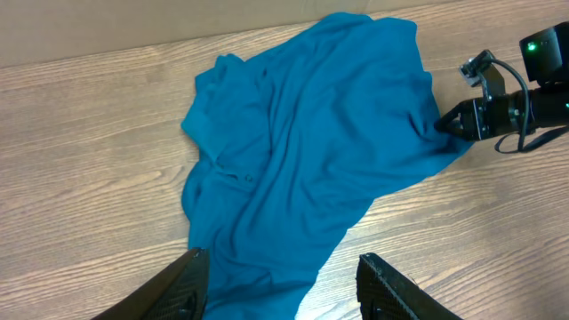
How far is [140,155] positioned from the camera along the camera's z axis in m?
0.505

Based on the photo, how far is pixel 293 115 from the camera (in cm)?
53.8

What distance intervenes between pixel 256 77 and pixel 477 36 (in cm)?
51.0

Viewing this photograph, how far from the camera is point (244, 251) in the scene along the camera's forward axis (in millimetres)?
460

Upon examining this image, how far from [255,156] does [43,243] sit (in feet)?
1.202

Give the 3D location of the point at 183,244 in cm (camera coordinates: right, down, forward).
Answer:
(-16.9, 13.9, 47.6)

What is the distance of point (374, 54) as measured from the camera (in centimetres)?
59.2

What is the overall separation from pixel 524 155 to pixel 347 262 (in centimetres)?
42.9

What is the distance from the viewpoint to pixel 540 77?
372 millimetres

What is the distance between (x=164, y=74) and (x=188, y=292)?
0.551m

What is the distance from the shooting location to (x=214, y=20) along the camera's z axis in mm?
542

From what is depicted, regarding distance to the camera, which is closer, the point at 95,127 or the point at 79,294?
the point at 79,294

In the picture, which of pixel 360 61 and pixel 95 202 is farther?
pixel 360 61

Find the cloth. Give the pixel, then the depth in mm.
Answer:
(302,160), 516 mm

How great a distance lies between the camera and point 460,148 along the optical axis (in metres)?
0.549

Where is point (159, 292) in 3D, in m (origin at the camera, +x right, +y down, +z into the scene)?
(-0.028, 0.029, 0.063)

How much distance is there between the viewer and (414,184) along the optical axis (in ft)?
1.766
